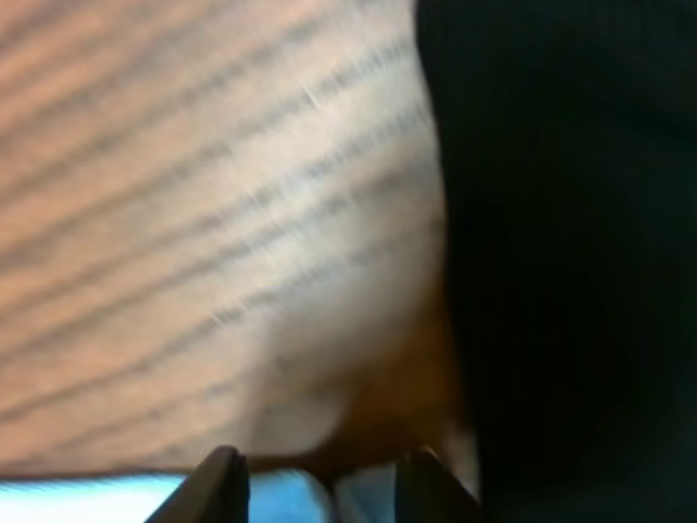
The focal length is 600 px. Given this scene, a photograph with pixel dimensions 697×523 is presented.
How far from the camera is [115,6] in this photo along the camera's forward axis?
0.109m

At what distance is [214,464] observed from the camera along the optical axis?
3.36 inches

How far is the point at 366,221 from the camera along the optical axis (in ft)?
0.357

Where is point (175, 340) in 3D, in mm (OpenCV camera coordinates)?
(-34, 15, 115)

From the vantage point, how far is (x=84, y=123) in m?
0.112

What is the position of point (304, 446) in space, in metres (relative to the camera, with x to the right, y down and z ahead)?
(-0.008, 0.035, 0.115)

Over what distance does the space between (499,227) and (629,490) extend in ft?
0.168

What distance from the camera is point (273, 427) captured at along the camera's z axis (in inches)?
4.53

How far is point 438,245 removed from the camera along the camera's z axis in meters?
0.108

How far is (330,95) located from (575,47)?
0.136ft

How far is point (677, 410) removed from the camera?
0.342 feet

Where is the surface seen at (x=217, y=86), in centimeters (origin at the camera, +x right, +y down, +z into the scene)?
(-2.4, -3.2, 10.9)

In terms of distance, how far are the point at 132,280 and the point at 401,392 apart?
0.182 ft

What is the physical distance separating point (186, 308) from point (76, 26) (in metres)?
0.057

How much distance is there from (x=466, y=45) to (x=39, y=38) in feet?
0.259

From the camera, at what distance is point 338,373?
0.113 metres

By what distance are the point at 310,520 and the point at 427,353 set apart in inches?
1.49

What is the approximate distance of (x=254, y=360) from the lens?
0.373 feet
